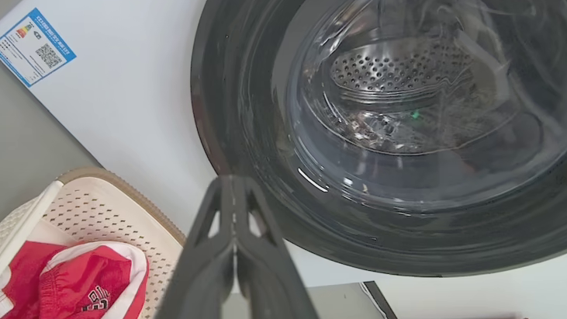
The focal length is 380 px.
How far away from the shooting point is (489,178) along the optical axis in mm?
495

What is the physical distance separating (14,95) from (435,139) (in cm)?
58.9

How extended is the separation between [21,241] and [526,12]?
0.527m

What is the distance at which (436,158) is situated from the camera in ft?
1.697

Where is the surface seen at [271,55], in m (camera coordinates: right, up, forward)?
(-0.014, 0.115, 0.416)

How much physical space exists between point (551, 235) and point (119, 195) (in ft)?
1.690

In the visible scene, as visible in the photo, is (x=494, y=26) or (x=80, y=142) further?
(x=80, y=142)

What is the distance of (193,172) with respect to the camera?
55.3 cm

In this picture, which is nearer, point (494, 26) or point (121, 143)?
point (494, 26)

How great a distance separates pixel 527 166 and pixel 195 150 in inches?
16.07

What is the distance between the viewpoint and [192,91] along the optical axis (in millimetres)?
438

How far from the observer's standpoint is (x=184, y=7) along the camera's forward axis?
41.0 centimetres

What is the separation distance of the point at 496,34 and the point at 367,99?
14.8 centimetres

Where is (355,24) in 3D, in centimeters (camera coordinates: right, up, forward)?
(7.5, 14.4, 41.1)

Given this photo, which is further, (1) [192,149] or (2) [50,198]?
(1) [192,149]

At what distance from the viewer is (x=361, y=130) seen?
1.667ft

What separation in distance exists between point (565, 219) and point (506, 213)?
0.057 metres

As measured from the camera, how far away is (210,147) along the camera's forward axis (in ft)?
1.555

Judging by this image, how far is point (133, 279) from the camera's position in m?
0.514

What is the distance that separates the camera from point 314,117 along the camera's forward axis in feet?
1.594

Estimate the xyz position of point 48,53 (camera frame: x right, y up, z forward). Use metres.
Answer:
(-0.320, 0.145, 0.479)
